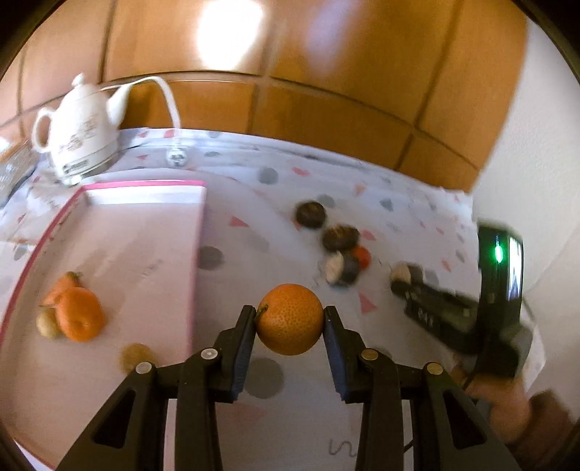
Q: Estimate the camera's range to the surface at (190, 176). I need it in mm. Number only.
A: 281
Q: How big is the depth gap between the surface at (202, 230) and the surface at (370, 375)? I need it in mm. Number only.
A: 158
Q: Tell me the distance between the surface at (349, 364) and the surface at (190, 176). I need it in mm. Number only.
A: 302
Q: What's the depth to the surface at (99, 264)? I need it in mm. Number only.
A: 158
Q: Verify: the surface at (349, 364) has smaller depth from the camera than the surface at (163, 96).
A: Yes
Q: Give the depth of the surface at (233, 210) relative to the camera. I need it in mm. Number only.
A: 265
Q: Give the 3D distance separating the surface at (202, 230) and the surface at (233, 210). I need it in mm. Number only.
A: 54
